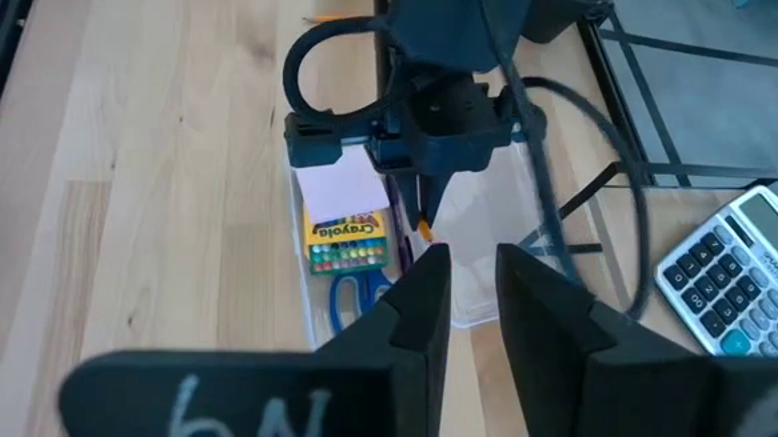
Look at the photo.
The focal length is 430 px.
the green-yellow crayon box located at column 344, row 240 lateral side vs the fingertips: Left.
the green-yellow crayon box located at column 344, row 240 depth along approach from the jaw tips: 26.3 cm.
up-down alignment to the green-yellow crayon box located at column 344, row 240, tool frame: 12.5 cm down.
